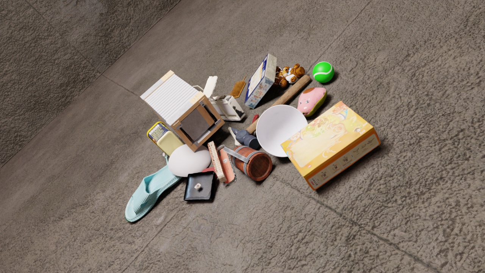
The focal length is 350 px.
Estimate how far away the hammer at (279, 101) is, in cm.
112.2
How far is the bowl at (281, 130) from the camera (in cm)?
98.3
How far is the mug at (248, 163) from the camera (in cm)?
98.1
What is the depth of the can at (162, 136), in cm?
126.2
